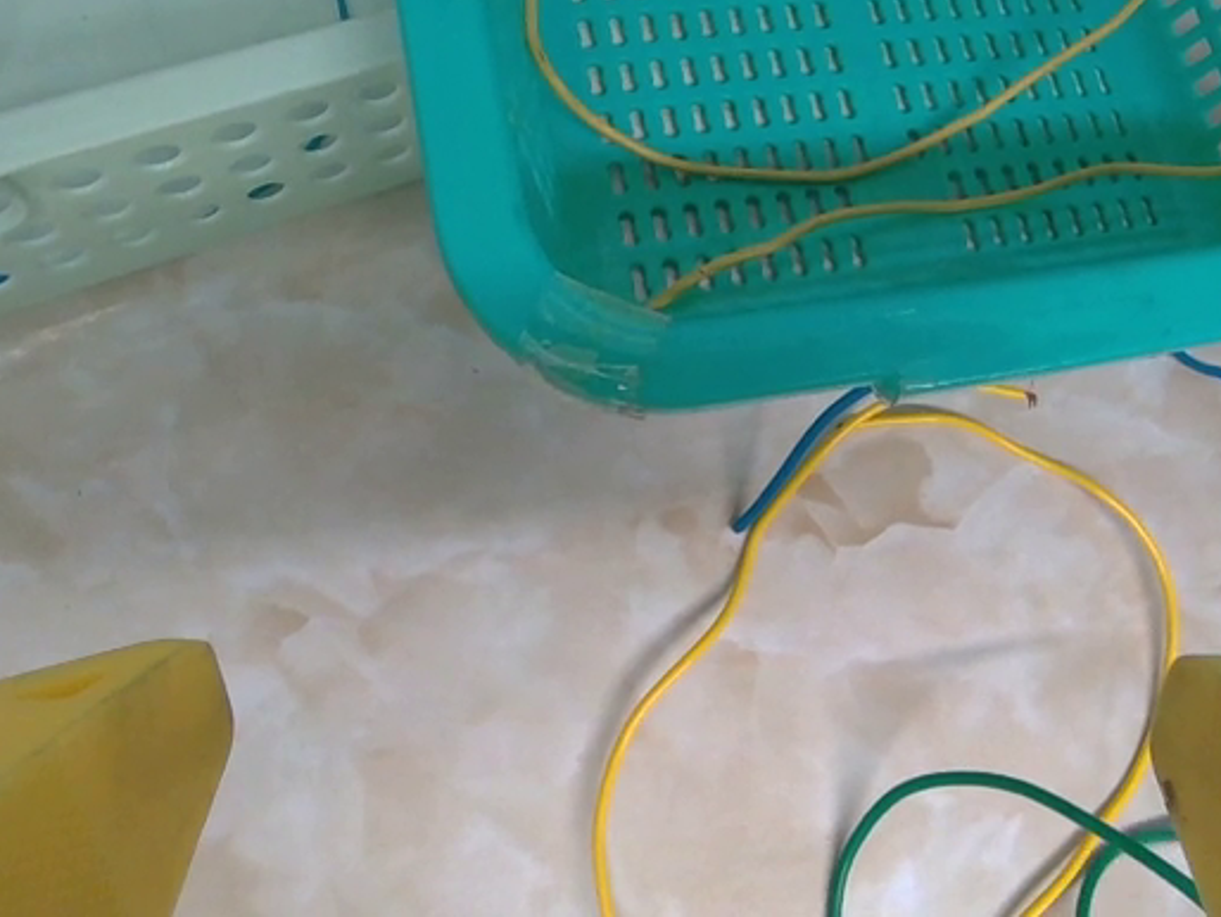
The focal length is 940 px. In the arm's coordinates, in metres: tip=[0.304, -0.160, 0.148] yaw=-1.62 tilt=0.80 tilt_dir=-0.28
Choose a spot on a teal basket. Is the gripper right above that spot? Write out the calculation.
Teal basket: pixel (939, 338)
Spot straight below the gripper: (560, 673)
Error right in the image: about 0.046 m
Error up in the image: about 0.050 m
Image right, in the arm's axes = (cos(yaw), sin(yaw)) = (cos(-1.62), sin(-1.62)) = (-0.049, -0.999)
Image up, in the arm's axes = (-sin(yaw), cos(yaw)) = (0.999, -0.049)
Move = error right * image right + error up * image up = 0.046 * (-0.049, -0.999) + 0.050 * (0.999, -0.049) = (0.048, -0.048) m
Target = tip + move = (0.304, -0.160) + (0.048, -0.048) = (0.352, -0.208) m
Distance to move = sqrt(0.048^2 + (-0.048)^2) = 0.068 m
Lined up (within 0.02 m)? 0.068 >= 0.02, so no
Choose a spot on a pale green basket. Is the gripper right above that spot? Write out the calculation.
Pale green basket: pixel (181, 157)
Spot straight below the gripper: (560, 673)
Error right in the image: about -0.081 m
Error up in the image: about 0.091 m
Image right, in the arm's axes = (cos(yaw), sin(yaw)) = (cos(-1.62), sin(-1.62)) = (-0.049, -0.999)
Image up, in the arm's axes = (-sin(yaw), cos(yaw)) = (0.999, -0.049)
Move = error right * image right + error up * image up = -0.081 * (-0.049, -0.999) + 0.091 * (0.999, -0.049) = (0.095, 0.076) m
Target = tip + move = (0.304, -0.160) + (0.095, 0.076) = (0.399, -0.084) m
Distance to move = sqrt(0.095^2 + 0.076^2) = 0.122 m
Lined up (within 0.02 m)? 0.122 >= 0.02, so no
